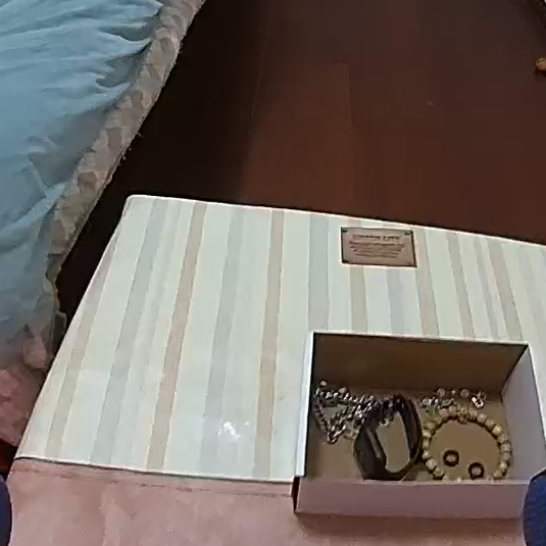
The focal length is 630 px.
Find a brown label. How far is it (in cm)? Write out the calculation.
Position in the image: (387, 247)
Endpoints: (341, 246), (414, 248)
Size in pixels = √((414 - 341)² + (248 - 246)²) = 73 px
Real size ≈ 7.6 cm
Distance = focal length × real size / size in pixels = 630 × 7.6 / 73 = 65.6 cm
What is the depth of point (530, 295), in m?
0.581
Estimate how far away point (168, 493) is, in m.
0.455
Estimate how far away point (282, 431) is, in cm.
49.2
